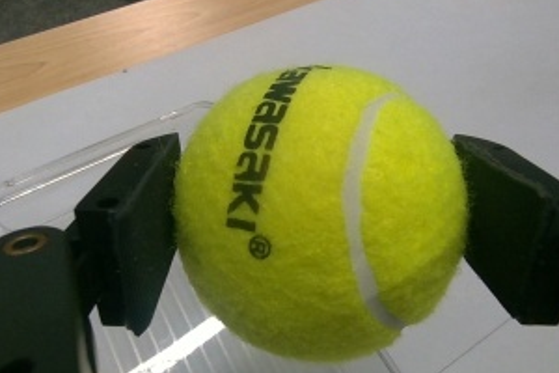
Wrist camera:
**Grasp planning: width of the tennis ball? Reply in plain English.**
The breadth of the tennis ball is about 0.065 meters.

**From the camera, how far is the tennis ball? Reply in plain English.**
The camera sees the tennis ball at a depth of 0.076 meters.

